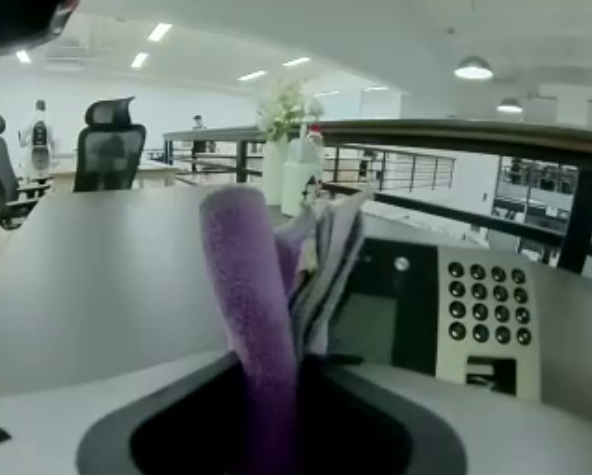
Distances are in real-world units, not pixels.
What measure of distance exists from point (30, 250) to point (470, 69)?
438.8 cm

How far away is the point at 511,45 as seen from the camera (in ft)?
11.55

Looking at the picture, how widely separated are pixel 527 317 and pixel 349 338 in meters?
0.10

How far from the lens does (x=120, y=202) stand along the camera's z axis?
71.4 cm

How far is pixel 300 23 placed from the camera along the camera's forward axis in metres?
2.98

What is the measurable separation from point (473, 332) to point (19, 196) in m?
2.58

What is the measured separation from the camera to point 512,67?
417.5 centimetres

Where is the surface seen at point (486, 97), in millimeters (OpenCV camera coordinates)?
(4375, -3057, 5312)

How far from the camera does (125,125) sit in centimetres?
119.9

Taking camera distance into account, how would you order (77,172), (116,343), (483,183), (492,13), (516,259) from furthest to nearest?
(483,183)
(492,13)
(77,172)
(116,343)
(516,259)

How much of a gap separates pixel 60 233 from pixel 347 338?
0.57m

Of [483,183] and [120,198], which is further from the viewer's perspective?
[483,183]

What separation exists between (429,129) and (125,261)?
2.443 feet

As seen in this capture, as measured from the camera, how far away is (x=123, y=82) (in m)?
5.69

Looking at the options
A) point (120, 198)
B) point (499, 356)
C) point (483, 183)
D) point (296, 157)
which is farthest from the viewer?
point (483, 183)

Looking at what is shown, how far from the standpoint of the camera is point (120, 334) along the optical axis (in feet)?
0.77

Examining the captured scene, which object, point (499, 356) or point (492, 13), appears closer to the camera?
point (499, 356)

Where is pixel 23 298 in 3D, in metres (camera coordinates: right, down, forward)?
(-0.319, 0.080, 0.247)

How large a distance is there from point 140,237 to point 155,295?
0.725 feet

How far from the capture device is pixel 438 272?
0.515ft

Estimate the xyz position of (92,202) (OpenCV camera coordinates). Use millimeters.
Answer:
(-581, -93, 686)

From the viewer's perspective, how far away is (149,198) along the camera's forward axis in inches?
30.94

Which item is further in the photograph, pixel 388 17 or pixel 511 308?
pixel 388 17
